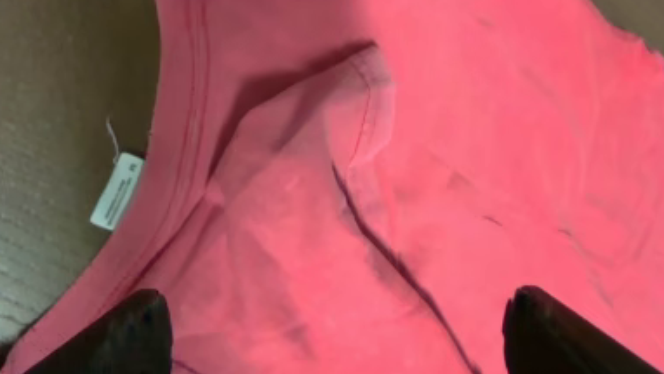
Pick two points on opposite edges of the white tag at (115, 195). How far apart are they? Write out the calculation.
Physical span ≈ 3.3 cm
Edge pixels: (100, 227), (134, 156)
Span in the image = √((134 - 100)² + (227 - 156)²) = 79 px
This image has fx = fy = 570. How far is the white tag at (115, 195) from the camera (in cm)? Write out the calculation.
Distance = focal length × physical span / span in the image = 570 × 3.3 / 79 = 23.8 cm
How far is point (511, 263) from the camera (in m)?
0.342
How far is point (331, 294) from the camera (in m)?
0.283
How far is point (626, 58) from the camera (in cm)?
40.2
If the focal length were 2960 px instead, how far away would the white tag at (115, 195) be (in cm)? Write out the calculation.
Distance = focal length × physical span / span in the image = 2960 × 3.3 / 79 = 123.6 cm
